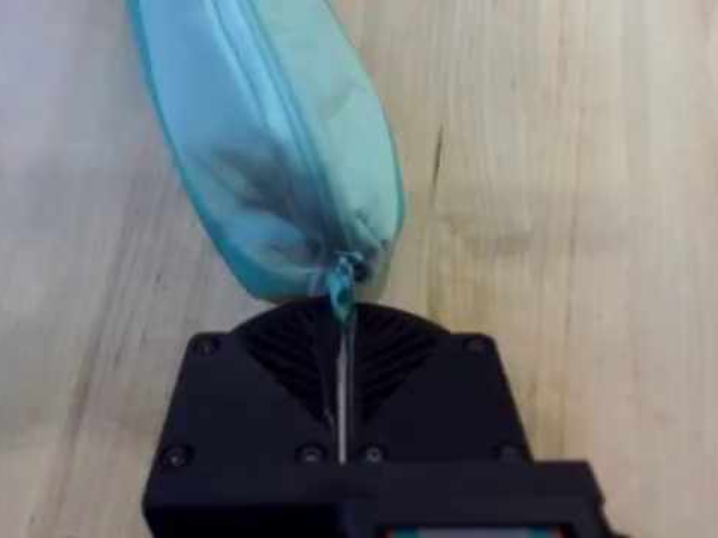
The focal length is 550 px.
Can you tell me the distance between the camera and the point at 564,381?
23.2 centimetres

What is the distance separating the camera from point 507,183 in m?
0.258

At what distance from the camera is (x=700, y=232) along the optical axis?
260 millimetres

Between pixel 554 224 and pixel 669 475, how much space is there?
4.44 inches

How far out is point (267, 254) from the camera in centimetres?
18.6

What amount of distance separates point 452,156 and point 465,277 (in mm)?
59

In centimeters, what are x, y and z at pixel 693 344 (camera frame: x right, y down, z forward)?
(14.4, 3.3, 24.3)

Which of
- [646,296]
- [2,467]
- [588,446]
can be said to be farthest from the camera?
[646,296]

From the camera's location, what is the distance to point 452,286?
24.0 cm

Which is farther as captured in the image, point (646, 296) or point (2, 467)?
point (646, 296)

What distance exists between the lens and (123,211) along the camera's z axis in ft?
0.769

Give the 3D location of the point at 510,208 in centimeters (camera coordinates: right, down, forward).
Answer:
(6.9, -2.8, 25.4)

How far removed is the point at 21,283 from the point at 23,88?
95 millimetres

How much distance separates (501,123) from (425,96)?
3.9 cm

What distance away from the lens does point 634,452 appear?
0.227 m

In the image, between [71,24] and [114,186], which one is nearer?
[114,186]

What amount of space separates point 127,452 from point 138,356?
3.7 cm

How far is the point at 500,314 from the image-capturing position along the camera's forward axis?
23.8cm

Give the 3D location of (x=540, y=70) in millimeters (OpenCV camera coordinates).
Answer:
(91, -100, 279)

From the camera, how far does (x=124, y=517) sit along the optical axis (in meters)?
0.201

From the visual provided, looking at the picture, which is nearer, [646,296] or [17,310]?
[17,310]

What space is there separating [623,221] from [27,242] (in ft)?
0.867

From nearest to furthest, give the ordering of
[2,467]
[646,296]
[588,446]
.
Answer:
[2,467]
[588,446]
[646,296]
